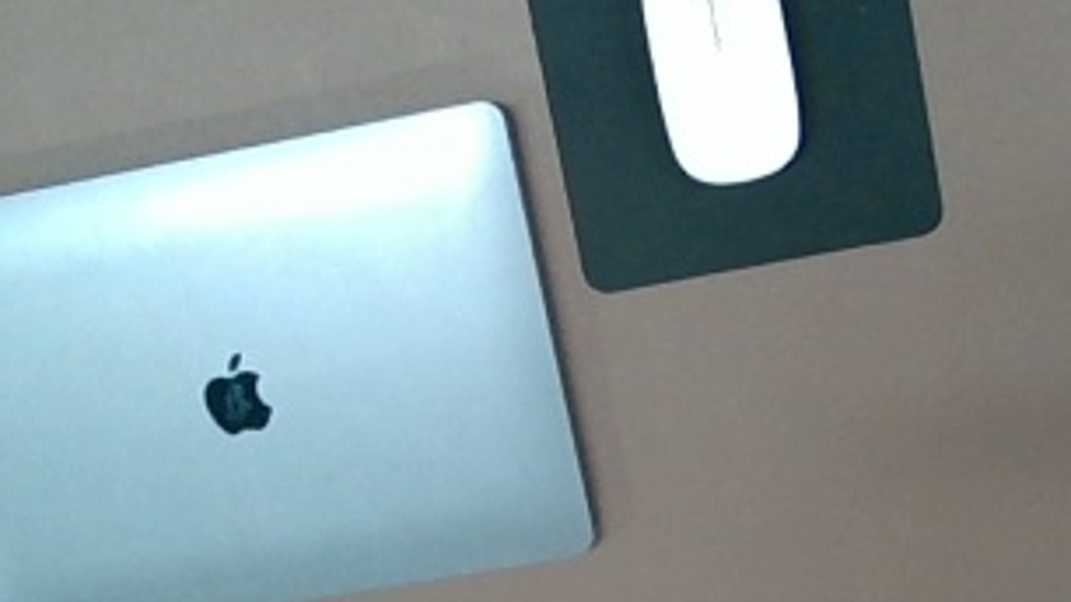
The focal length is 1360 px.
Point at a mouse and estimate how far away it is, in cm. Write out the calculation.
Pixel: (719, 36)
Endpoints: (651, 62), (785, 37)
Size in the image = √((785 − 651)² + (62 − 37)²) = 136 px
Real size ≈ 5.8 cm
Distance = focal length × real size ÷ size in the image = 1360 × 5.8 ÷ 136 = 58.0 cm
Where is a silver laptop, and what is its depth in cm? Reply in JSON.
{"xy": [243, 379], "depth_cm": 62.5}
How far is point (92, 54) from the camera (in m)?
0.605
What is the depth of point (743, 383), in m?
0.627
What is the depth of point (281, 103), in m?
0.608
